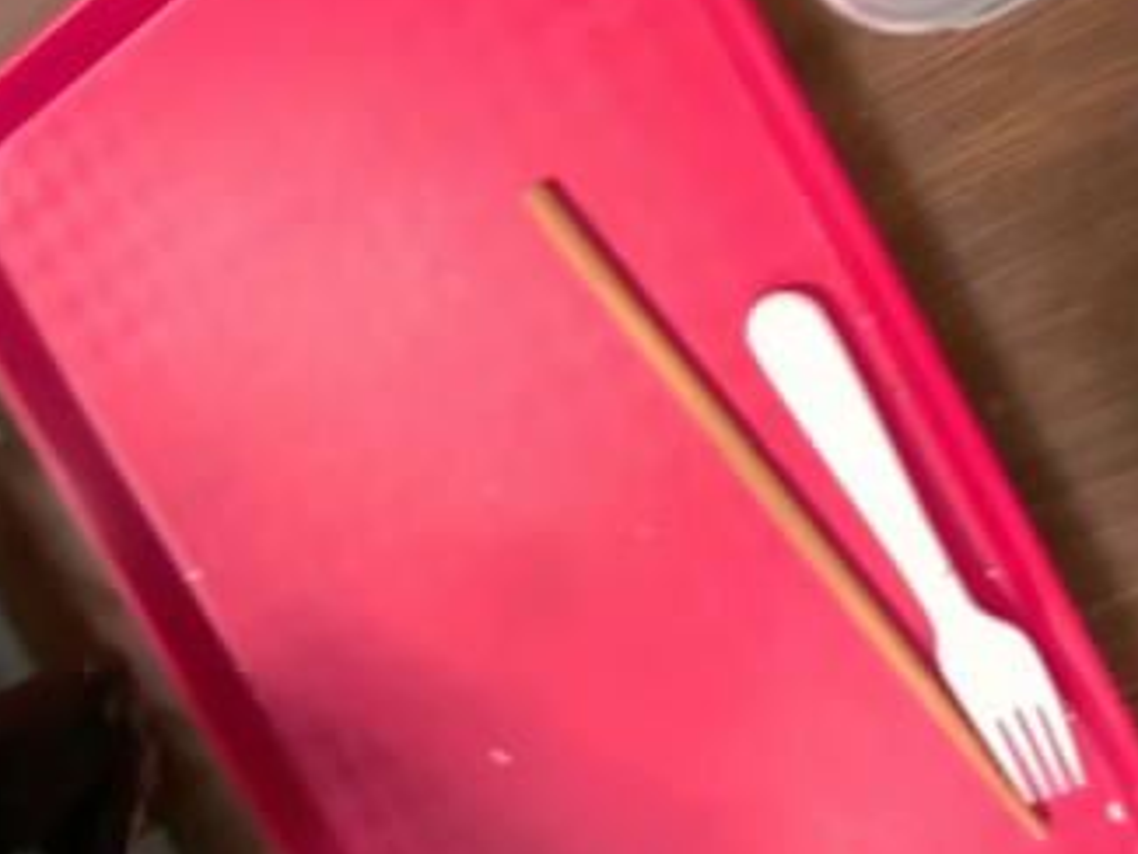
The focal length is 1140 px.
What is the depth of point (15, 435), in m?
0.425
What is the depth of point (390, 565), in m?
0.381
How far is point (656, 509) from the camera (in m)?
0.344
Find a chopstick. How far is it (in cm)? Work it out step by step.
Location: (547, 204)
Edges: (533, 187), (1038, 837)
Size in the image = √((1038 - 533)² + (837 - 187)²) = 823 px
Actual size ≈ 24.0 cm
Depth = focal length × actual size / size in the image = 1140 × 24.0 / 823 = 33.2 cm
